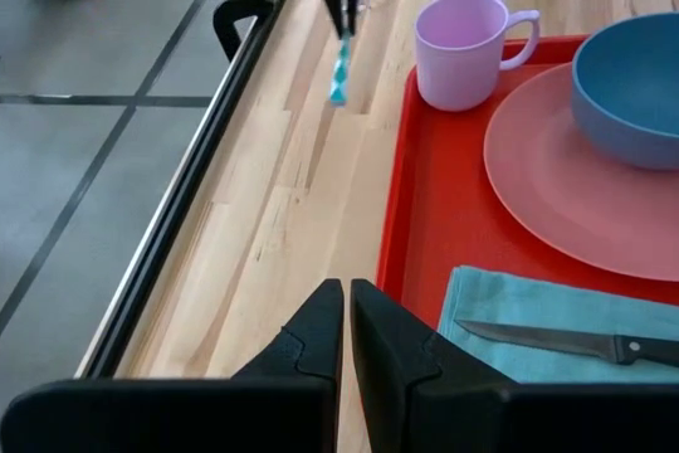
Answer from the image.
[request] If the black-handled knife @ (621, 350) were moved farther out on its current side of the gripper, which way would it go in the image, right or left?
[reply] right
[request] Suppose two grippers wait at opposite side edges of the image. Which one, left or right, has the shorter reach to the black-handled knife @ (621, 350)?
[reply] right
